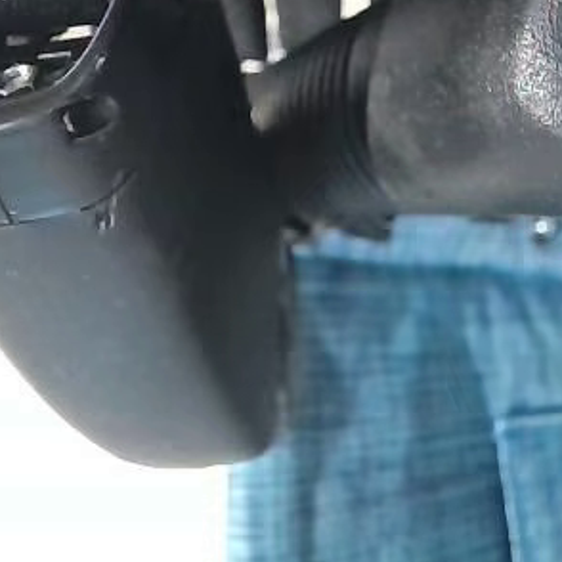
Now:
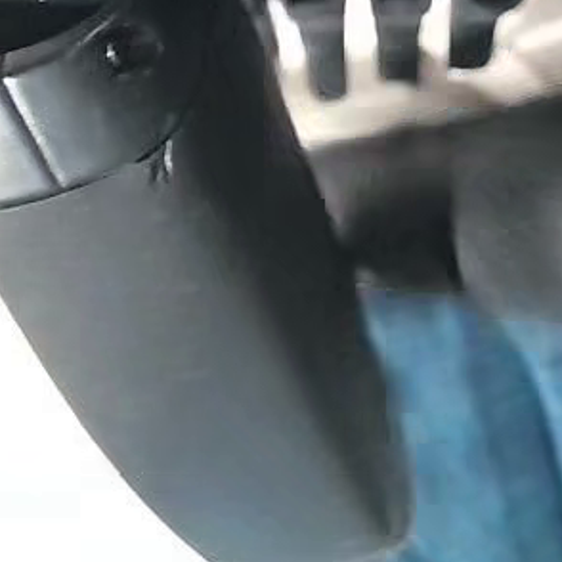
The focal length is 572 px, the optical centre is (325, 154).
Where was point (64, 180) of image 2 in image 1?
moved
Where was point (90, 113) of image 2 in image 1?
moved
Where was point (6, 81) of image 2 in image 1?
moved
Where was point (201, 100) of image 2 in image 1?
on the gripper
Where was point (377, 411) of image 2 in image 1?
on the gripper
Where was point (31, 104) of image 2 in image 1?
moved
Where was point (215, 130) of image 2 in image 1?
on the gripper
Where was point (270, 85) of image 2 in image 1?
on the gripper
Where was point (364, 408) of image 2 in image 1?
on the gripper
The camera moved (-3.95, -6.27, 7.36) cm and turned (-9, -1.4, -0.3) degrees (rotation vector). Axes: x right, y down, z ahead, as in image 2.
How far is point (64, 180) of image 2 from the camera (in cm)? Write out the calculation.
In image 1: it moved, so can't triangulate
Estimated depth ~ 5.7 cm
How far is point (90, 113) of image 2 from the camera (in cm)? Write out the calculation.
In image 1: it moved, so can't triangulate
Estimated depth ~ 5.5 cm
